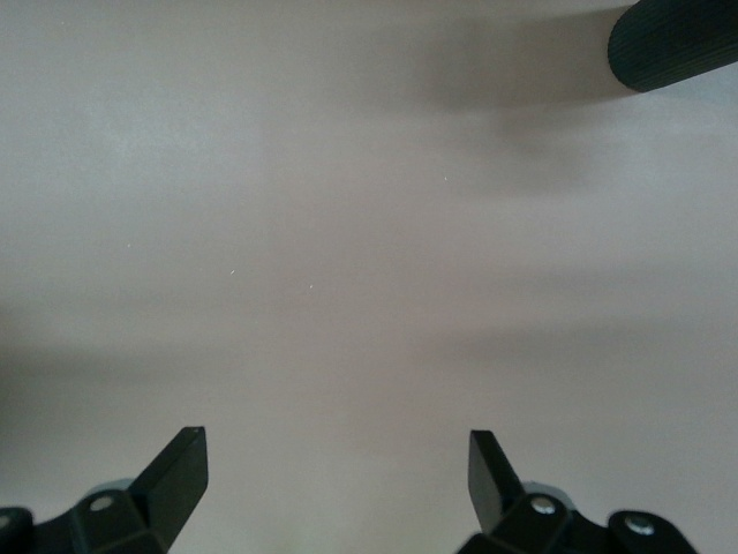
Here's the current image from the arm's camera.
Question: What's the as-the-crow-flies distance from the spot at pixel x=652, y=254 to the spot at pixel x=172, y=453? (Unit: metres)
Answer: 0.597 m

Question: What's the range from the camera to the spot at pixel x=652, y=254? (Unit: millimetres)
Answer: The spot at pixel x=652, y=254 sits about 556 mm away.

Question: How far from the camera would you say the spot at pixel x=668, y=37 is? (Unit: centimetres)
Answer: 40.1 cm from the camera.

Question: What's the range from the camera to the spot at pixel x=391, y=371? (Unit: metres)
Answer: The depth is 0.583 m.

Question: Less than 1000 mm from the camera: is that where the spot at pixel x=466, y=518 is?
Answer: Yes.

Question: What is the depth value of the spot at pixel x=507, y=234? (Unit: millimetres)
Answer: 550 mm from the camera.

